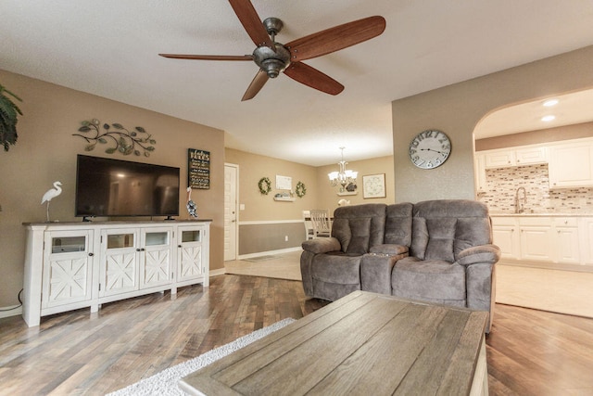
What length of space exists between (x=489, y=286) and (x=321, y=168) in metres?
6.56

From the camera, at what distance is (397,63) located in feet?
9.01

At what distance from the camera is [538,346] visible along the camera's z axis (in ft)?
6.38

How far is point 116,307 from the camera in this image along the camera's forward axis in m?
2.94

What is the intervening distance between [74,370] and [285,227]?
5.75 meters

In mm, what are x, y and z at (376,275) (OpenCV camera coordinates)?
(772, 750, 2617)

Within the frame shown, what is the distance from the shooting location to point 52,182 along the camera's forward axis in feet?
9.88

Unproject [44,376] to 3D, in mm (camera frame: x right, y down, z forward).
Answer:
(-1525, 1074, 1641)

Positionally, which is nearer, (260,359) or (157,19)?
(260,359)

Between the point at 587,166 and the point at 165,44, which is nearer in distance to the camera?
the point at 165,44

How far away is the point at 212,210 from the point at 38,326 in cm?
251

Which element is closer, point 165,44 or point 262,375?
point 262,375

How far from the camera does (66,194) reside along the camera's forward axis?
3086 mm

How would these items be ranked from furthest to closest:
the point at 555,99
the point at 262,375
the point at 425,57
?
1. the point at 555,99
2. the point at 425,57
3. the point at 262,375

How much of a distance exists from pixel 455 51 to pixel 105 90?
3.82 m

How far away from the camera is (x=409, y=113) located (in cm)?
357

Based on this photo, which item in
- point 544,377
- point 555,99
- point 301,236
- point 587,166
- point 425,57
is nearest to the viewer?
point 544,377

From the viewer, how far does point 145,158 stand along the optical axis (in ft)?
12.4

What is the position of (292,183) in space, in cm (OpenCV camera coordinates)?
(-12, -41, 760)

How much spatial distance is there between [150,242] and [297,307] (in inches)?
76.2

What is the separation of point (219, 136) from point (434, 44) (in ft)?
11.4

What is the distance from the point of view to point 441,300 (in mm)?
2303

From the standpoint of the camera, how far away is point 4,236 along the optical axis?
2.71m
